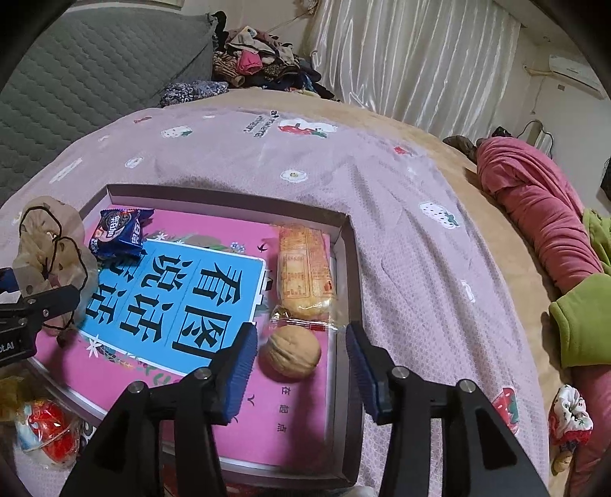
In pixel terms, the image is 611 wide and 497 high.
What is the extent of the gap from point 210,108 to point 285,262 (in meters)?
0.655

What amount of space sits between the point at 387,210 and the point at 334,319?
19.3 cm

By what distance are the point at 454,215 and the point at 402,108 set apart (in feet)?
7.213

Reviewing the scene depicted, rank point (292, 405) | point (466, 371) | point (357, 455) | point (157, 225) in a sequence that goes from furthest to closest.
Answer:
point (157, 225) → point (466, 371) → point (292, 405) → point (357, 455)

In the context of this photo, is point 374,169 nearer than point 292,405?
No

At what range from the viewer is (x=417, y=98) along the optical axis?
5.528 ft

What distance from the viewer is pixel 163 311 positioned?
15.7 centimetres

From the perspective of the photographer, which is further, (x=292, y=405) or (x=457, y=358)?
(x=457, y=358)

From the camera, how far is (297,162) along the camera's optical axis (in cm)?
33.8

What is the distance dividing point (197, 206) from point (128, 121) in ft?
1.893

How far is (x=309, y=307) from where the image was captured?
156mm

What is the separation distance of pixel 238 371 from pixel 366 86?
7.864 feet

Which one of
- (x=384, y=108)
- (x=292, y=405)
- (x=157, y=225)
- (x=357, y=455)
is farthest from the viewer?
(x=384, y=108)

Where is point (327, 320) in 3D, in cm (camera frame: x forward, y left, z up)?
(15.7, -1.6, -3.6)

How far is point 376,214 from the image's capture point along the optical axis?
27.8 cm

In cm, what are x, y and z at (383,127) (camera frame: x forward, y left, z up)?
(80.1, -33.0, 57.8)

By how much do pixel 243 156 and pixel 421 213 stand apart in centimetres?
28.5

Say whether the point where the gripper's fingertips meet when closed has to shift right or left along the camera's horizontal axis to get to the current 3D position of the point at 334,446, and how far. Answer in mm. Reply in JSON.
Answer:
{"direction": "right", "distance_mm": 18}

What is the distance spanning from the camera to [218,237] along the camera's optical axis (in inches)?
8.55

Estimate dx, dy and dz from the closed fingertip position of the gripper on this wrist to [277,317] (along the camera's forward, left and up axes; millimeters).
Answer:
(23, 18, 4)

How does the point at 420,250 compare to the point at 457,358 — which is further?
the point at 420,250

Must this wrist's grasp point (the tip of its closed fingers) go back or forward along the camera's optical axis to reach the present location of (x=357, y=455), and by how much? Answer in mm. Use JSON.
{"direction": "back", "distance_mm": 35}

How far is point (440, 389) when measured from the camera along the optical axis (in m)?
0.067

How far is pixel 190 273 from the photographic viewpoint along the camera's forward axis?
18.5 cm

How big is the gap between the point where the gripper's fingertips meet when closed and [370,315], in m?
0.079

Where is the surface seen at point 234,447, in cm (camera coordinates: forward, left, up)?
(10.6, 4.2, -10.8)

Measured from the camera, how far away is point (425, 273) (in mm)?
230
